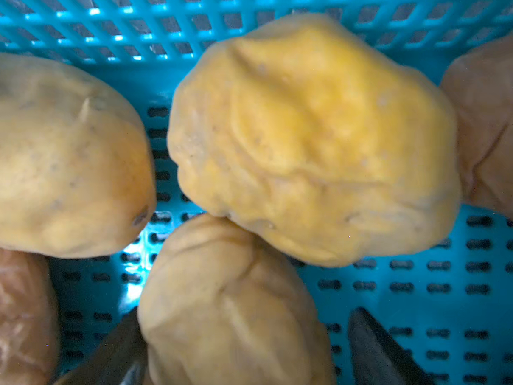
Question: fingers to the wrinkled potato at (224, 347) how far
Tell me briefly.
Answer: Measured from the fingertips, the wrinkled potato at (224, 347) is 2.8 centimetres away.

